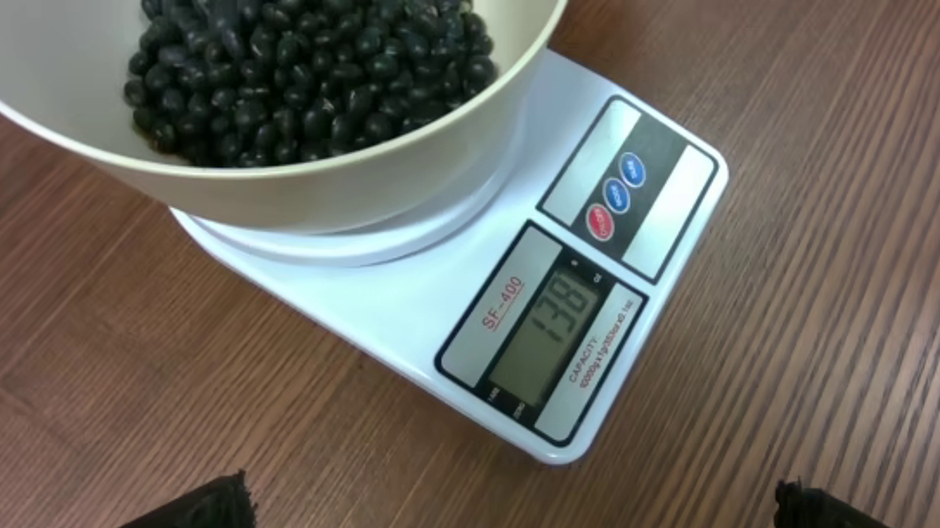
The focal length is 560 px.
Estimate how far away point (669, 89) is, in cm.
27.4
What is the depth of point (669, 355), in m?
0.229
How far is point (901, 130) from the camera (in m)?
0.279
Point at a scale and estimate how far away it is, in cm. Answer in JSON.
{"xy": [501, 291], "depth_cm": 20.8}
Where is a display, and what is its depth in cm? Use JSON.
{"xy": [563, 310], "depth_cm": 21.1}
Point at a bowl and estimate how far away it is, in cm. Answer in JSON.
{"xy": [54, 45], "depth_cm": 16.8}
